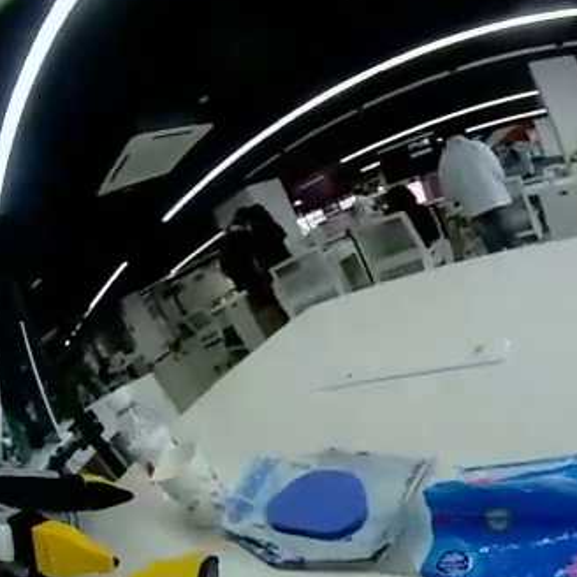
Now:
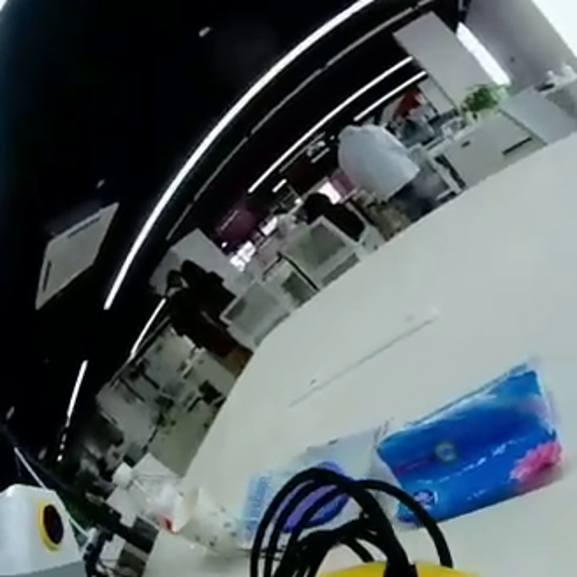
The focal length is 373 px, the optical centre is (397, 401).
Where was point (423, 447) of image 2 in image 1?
[475, 506]
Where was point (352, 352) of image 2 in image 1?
[404, 361]
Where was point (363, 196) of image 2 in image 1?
[448, 206]
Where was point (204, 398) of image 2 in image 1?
[225, 341]
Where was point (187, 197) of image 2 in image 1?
[279, 145]
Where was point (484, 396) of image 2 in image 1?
[562, 477]
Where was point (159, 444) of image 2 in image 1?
[165, 367]
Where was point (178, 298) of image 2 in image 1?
[236, 236]
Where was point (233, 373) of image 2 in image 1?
[263, 331]
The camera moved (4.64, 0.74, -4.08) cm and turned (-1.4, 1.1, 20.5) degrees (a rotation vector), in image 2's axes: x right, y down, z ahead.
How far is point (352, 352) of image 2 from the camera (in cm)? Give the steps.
Match in image 1: (404, 361)
Lens distortion: small
With the camera's turn undone = (404, 361) rotated by (1.4, -1.1, -20.5) degrees = (381, 353)
Shift in x = 381 − 352 = 29 px
Pixels from centre = 381 − 397 = -16 px
Depth = (focal length × move right − pixels from centre × move ahead) ÷ shift = (373 × 4.64 − (-16) × (-4.08)) ÷ 29 = (1730.72 − 65.28) ÷ 29 = 1665.44 ÷ 29 = 57.4 cm
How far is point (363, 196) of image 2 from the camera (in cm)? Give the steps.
Match in image 1: (448, 206)
Lens distortion: too large to triangulate
Estimated depth ≈ 291.9 cm
